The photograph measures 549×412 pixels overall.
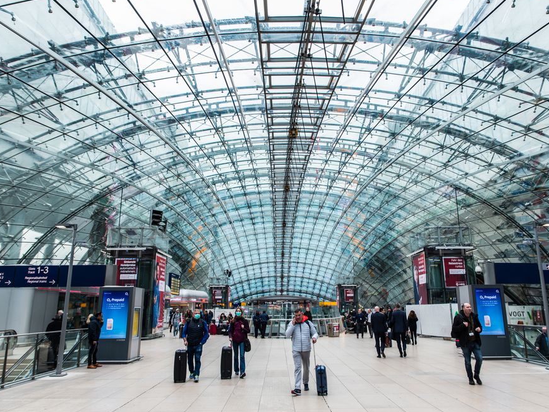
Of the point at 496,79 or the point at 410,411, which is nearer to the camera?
the point at 410,411

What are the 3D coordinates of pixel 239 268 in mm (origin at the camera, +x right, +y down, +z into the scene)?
(-5962, 10747, 74675)

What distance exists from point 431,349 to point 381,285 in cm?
4565

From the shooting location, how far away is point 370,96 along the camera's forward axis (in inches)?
978

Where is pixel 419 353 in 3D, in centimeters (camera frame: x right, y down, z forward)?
(554, 564, 1628)

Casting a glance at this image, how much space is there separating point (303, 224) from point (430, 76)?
40.3m

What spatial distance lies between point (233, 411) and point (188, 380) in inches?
154

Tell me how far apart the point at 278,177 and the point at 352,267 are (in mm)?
32229

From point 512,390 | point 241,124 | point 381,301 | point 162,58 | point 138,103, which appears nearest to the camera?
point 512,390

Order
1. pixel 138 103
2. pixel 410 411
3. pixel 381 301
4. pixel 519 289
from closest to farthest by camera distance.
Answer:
1. pixel 410 411
2. pixel 138 103
3. pixel 519 289
4. pixel 381 301

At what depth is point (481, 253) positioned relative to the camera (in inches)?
1679

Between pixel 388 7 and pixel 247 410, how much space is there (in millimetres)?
15681

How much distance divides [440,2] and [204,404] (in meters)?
16.1

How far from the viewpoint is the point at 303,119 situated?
1004 inches

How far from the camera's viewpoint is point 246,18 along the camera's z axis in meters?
17.7

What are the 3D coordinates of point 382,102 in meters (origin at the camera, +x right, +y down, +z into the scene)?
(6.46, -6.17, 25.45)

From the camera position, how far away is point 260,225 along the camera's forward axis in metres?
61.0

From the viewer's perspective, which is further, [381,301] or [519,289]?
[381,301]

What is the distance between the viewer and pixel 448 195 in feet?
127

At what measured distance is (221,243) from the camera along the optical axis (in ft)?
211

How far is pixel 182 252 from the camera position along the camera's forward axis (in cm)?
5614

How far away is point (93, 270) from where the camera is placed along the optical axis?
20185mm

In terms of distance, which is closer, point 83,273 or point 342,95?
point 83,273
